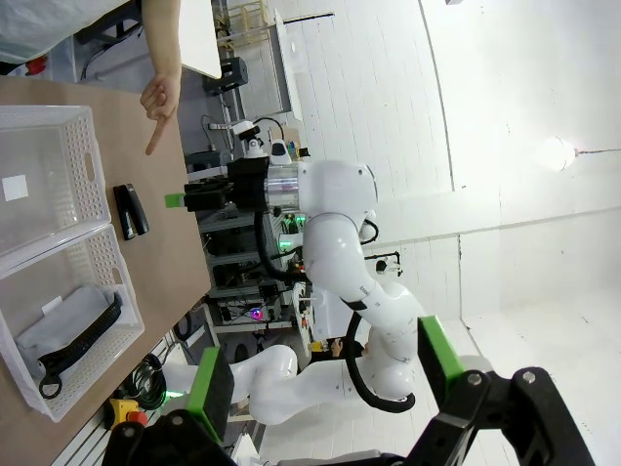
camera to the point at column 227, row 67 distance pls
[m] 3.431 m.
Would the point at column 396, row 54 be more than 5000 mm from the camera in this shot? Nope.
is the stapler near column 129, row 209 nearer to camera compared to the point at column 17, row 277 Nope.
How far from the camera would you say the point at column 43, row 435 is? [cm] 36.3 cm.
